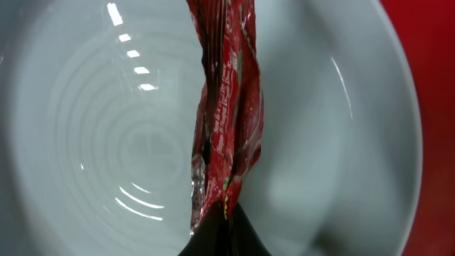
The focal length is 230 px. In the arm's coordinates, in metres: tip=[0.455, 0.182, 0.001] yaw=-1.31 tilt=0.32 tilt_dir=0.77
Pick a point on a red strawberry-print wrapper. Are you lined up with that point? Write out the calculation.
Red strawberry-print wrapper: at (229, 121)
Going straight down, the gripper lands at: (226, 208)
Gap right in the picture ≈ 0.005 m
Gap up in the picture ≈ 0.040 m
Picture right, in the arm's axes = (cos(yaw), sin(yaw)) = (cos(-1.31), sin(-1.31)) = (0.258, -0.966)
Picture up, in the arm's axes = (-sin(yaw), cos(yaw)) = (0.966, 0.258)
Move = gap right × picture right + gap up × picture up = 0.005 × (0.258, -0.966) + 0.040 × (0.966, 0.258) = (0.040, 0.005) m
New position = tip + move = (0.455, 0.182) + (0.040, 0.005) = (0.495, 0.187) m
Distance to move = √(0.040² + 0.005²) = 0.040 m
Lined up (within 0.02 m)? 0.040 ≥ 0.02, so no
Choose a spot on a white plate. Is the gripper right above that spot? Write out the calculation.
White plate: at (102, 73)
Going straight down, the gripper lands at: (226, 208)
Gap right in the picture ≈ -0.053 m
Gap up in the picture ≈ 0.057 m
Picture right, in the arm's axes = (cos(yaw), sin(yaw)) = (cos(-1.31), sin(-1.31)) = (0.258, -0.966)
Picture up, in the arm's axes = (-sin(yaw), cos(yaw)) = (0.966, 0.258)
Move = gap right × picture right + gap up × picture up = -0.053 × (0.258, -0.966) + 0.057 × (0.966, 0.258) = (0.041, 0.066) m
New position = tip + move = (0.455, 0.182) + (0.041, 0.066) = (0.496, 0.248) m
Distance to move = √(0.041² + 0.066²) = 0.078 m
Lined up (within 0.02 m)? 0.078 ≥ 0.02, so no
